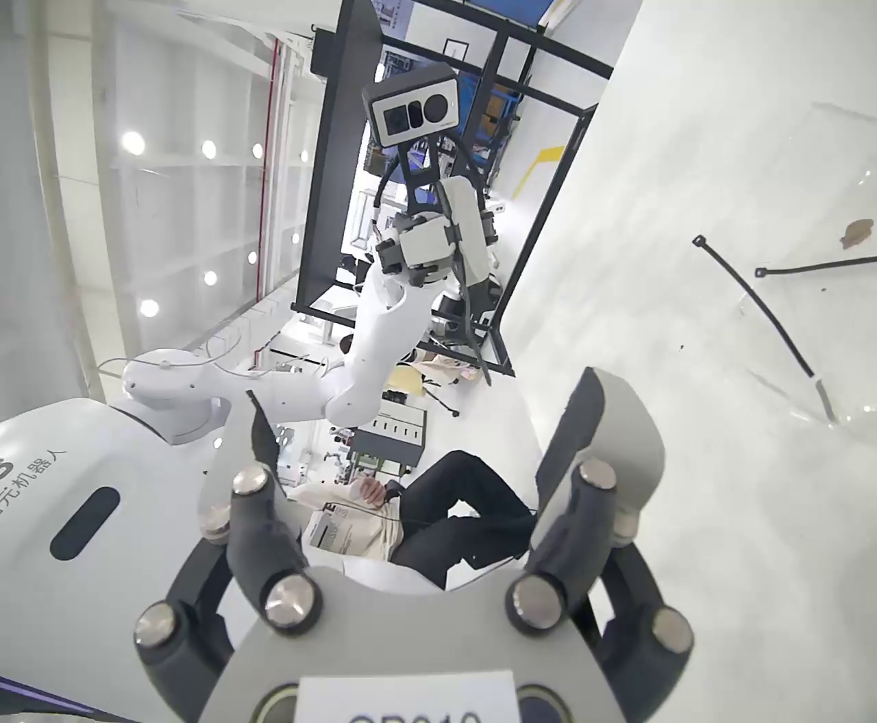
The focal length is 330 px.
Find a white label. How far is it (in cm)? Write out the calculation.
Position in the image: (461, 696)
Edges: (298, 696), (516, 696)
Span in pixels = 516 - 298 = 218 px
True span ≈ 3.2 cm
Depth = focal length × true span / span in pixels = 330 × 3.2 / 218 = 4.8 cm
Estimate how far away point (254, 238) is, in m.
4.325
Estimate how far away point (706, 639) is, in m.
0.139
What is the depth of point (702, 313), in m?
0.193
